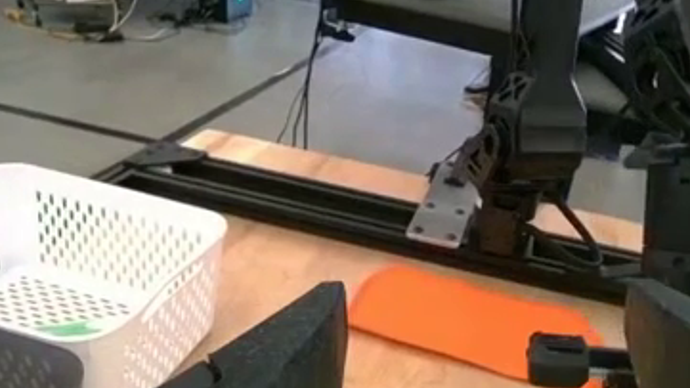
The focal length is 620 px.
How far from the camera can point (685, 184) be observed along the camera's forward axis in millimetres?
300

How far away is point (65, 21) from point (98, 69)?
1000 millimetres

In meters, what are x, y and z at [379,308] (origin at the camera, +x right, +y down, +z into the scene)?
(0.029, 0.091, 0.492)

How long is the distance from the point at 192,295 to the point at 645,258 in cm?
27.5

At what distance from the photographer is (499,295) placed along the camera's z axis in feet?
1.700

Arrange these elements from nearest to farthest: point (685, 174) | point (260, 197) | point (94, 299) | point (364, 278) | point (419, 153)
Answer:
1. point (685, 174)
2. point (94, 299)
3. point (364, 278)
4. point (260, 197)
5. point (419, 153)

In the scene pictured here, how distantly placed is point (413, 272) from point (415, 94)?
3.120 metres

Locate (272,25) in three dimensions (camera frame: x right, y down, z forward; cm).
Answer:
(-53.9, -129.0, 485.2)

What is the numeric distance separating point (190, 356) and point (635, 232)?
46.5cm

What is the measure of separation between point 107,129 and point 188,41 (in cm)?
153.3

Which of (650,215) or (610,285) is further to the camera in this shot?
(610,285)

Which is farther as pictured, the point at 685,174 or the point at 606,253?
the point at 606,253

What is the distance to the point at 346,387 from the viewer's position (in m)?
0.418

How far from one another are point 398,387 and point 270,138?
8.441 feet

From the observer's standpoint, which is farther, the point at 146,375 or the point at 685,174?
the point at 146,375

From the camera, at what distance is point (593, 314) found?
0.501 m

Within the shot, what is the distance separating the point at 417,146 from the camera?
2892 millimetres

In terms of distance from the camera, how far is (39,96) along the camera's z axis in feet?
10.479

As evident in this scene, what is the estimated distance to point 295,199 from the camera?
629 millimetres

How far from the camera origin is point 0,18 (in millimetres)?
4315

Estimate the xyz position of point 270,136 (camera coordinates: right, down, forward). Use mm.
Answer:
(-336, -268, 2960)

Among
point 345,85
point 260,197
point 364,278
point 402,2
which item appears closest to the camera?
point 364,278

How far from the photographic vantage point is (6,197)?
0.485 m
